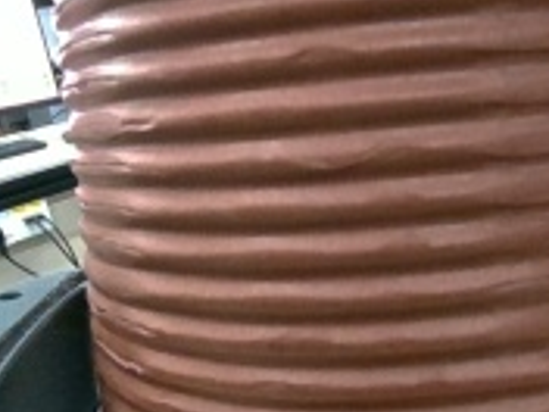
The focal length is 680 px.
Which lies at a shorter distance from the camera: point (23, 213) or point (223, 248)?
point (223, 248)
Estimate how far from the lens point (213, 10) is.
2.1 inches
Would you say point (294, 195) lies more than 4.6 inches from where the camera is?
no
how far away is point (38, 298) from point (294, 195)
1.9 inches
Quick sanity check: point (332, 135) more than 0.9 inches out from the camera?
yes
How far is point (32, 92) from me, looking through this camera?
70.5 inches
